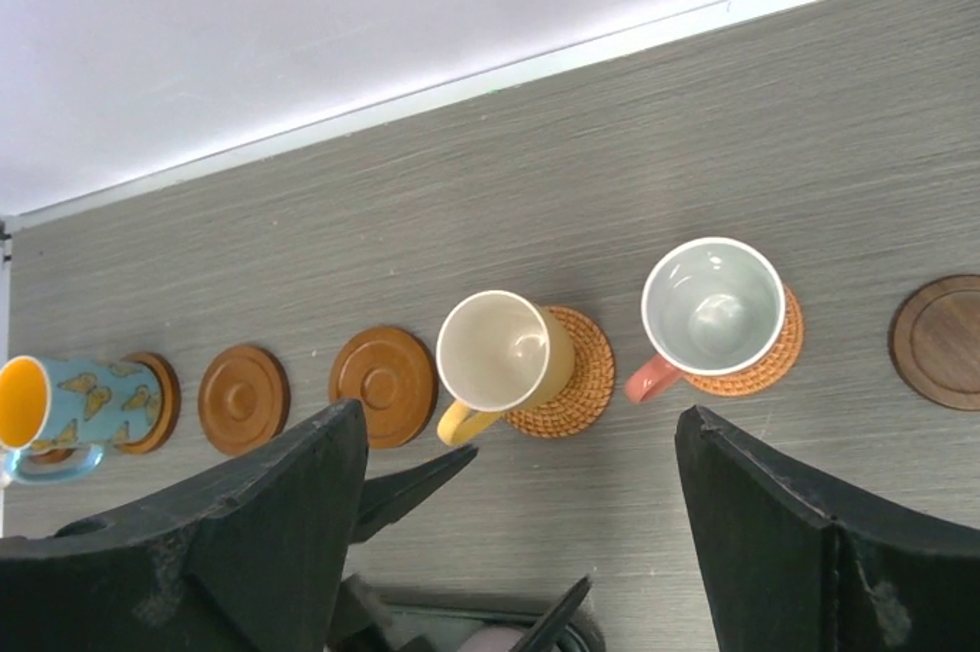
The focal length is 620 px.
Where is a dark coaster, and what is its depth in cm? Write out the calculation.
Location: (970, 340)
Opposite edges: (970, 275), (970, 410)
Size in the image = 410 − 275 = 135 px
Real size ≈ 9.0 cm
Depth = focal length × real size / size in the image = 620 × 9.0 / 135 = 41.3 cm
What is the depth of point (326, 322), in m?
0.593
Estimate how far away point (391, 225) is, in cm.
57.9
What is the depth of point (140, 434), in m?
0.635
